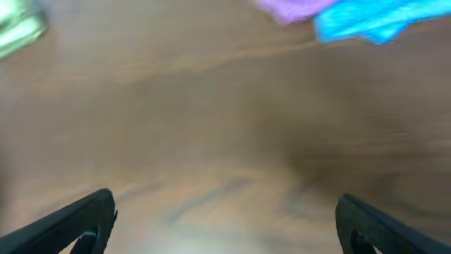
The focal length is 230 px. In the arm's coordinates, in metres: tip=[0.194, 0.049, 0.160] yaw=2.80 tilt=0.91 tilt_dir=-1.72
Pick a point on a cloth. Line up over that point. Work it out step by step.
Cloth: pixel (373, 20)
Spot straight below the gripper: (262, 228)
Error right in the picture ~ 0.166 m
Error up in the picture ~ 0.249 m
Picture right, in the arm's axes = (cos(yaw), sin(yaw)) = (cos(2.80), sin(2.80)) = (-0.942, 0.335)
Picture up, in the arm's axes = (-sin(yaw), cos(yaw)) = (-0.335, -0.942)
Move = error right * picture right + error up * picture up = 0.166 * (-0.942, 0.335) + 0.249 * (-0.335, -0.942) = (-0.240, -0.179) m
Target = tip + move = (0.194, 0.049) + (-0.240, -0.179) = (-0.046, -0.130) m
Length of the move = sqrt((-0.240)**2 + (-0.179)**2) = 0.299 m
Lined up before the move (within 0.02 m)? 0.299 >= 0.02, so no
